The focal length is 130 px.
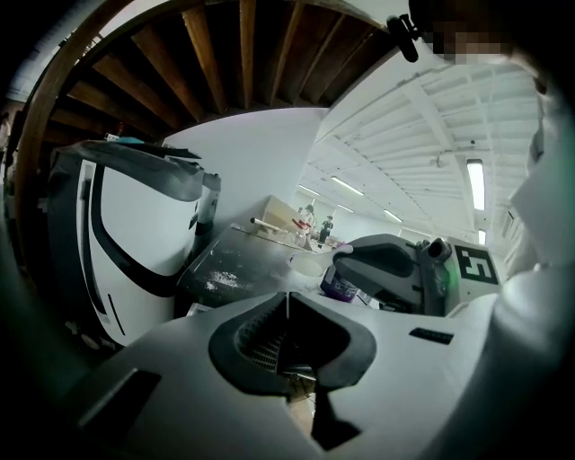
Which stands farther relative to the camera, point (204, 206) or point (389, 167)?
point (389, 167)

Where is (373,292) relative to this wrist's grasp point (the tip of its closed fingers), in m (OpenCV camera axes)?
(0.086, 0.017, 0.014)

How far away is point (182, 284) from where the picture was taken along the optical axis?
223mm

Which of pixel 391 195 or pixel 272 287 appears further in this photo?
pixel 391 195

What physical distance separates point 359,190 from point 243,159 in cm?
410.9

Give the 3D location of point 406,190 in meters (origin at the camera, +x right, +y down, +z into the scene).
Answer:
(3.033, -0.941, 2.712)

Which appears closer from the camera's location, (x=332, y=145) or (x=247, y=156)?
(x=247, y=156)

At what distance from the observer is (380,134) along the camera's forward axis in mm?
1580

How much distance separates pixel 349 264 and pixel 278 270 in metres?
0.359

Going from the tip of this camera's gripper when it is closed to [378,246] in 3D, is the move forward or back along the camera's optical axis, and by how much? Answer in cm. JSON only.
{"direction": "forward", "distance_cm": 3.4}

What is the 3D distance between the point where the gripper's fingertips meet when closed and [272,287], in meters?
0.271

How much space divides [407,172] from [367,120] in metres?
1.461

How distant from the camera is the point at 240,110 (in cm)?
121.6

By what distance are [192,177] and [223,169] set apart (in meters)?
1.155

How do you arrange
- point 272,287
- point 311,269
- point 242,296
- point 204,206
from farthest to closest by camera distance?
point 204,206 → point 272,287 → point 242,296 → point 311,269

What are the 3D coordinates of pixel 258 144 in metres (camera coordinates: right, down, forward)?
(-0.326, -0.971, 1.428)

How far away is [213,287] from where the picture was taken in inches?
10.20

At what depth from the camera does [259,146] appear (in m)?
1.440

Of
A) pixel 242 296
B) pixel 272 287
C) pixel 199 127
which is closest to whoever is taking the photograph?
pixel 242 296

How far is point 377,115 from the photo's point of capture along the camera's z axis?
1262mm

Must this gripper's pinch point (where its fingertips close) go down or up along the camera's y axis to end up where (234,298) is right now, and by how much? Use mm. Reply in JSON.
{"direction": "down", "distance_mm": 96}

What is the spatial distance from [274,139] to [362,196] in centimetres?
411.2

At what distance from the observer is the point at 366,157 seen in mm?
2417

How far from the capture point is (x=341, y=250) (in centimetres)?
14.2

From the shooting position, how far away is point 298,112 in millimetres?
1414

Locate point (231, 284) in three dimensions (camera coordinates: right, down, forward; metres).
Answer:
(-0.130, 0.136, 0.296)

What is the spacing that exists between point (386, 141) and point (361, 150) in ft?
2.064
